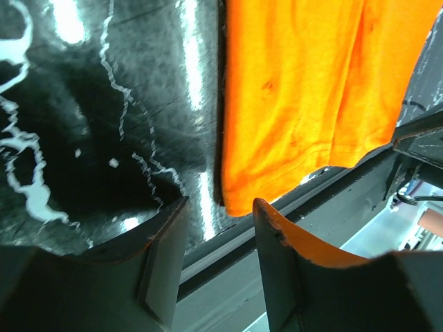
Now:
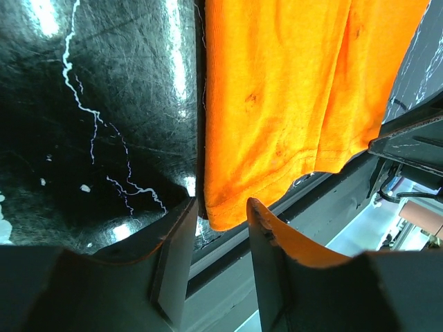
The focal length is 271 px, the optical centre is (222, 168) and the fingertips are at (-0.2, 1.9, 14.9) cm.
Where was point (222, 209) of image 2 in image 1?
[238, 194]
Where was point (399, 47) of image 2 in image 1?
[415, 44]
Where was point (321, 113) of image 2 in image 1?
[335, 107]
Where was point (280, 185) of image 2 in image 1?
[295, 175]
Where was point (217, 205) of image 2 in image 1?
[234, 190]
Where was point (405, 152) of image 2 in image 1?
[431, 152]
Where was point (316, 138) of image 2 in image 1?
[331, 132]
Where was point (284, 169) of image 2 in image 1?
[298, 160]
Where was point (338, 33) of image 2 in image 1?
[352, 27]
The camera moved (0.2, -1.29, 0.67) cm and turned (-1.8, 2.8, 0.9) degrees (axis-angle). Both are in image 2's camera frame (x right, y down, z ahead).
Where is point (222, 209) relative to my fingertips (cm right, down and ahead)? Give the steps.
Same point in image 1: (238, 194)
Lens distortion: small
With the camera's turn undone = (238, 194) rotated by (1.8, -2.8, -0.9) degrees = (225, 185)
Shift in y = 185 − 209 = -24 px
Pixels from centre = 185 − 168 = 17 px
Depth = (focal length × move down − pixels from centre × move ahead) / shift = (271 × (-1.29) − 17 × 0.67) / (-24) = (-349.59 − 11.39) / (-24) = -360.98 / (-24) = 15.0 cm
Right of the camera = (x − centre x) × depth / focal length = (222 − 222) × 15.0 / 271 = 0.0 cm
Down from the camera = (y − centre y) × depth / focal length = (209 − 168) × 15.0 / 271 = 2.3 cm
From the fingertips = (right, down, depth) − fingertips = (0.0, 2.3, 15.0) − (-0.2, 1.9, 14.9) = (0.2, 0.4, 0.1) cm
Between the fingers? yes
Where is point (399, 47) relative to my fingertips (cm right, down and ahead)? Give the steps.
Same point in image 1: (415, 44)
Lens distortion: small
With the camera's turn undone = (415, 44) rotated by (1.8, -2.8, -0.9) degrees = (396, 35)
Shift in y = 35 − 47 = -12 px
Pixels from centre = 35 − 168 = -133 px
Depth = (focal length × move down − pixels from centre × move ahead) / shift = (271 × (-1.29) − (-133) × 0.67) / (-12) = (-349.59 − (-89.11)) / (-12) = -260.48 / (-12) = 21.7 cm
Right of the camera ≈ 14.4 cm
Down from the camera ≈ -9.9 cm
From the fingertips = (right, down, depth) − fingertips = (14.4, -9.9, 21.7) − (-0.2, 1.9, 14.9) = (14.6, -11.8, 6.8) cm
Between the fingers? no
